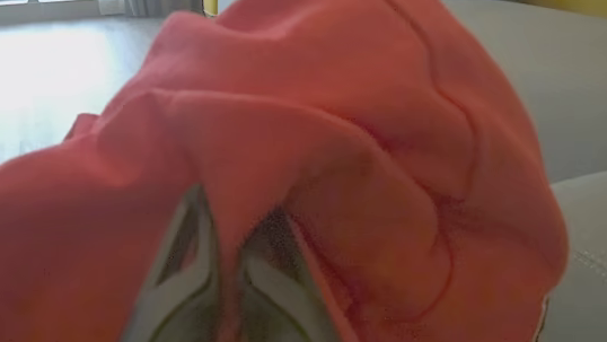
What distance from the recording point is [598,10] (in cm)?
154.3

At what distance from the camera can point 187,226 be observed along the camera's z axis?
8.8cm

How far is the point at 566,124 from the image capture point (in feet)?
3.349

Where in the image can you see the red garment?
[317, 196]

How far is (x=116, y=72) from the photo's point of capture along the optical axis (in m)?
2.204

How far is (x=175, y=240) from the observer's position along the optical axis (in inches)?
3.34

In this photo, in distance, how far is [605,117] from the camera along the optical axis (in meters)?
0.957

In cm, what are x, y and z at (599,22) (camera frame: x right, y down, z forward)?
(67.3, -34.2, 131.0)

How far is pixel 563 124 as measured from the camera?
1.024 m

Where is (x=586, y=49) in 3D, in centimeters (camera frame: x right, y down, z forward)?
(55.7, -24.3, 114.0)

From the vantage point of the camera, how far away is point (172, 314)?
73mm
